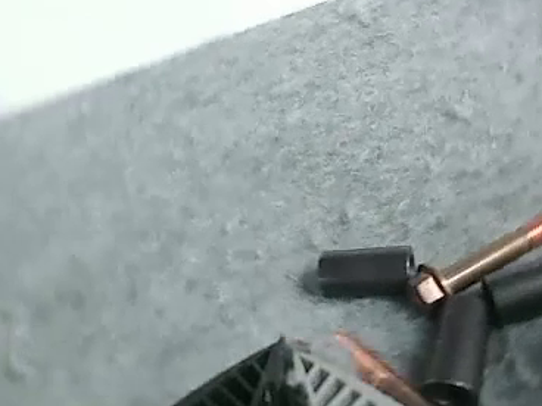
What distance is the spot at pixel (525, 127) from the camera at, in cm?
28.9 centimetres.

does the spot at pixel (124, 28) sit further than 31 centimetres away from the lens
Yes.

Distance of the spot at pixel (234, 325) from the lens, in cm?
25.2 centimetres.

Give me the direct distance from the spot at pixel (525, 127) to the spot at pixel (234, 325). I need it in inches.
6.1 inches.

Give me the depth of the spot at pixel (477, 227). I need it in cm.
25.3 centimetres.

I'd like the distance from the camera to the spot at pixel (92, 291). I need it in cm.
29.2 centimetres.

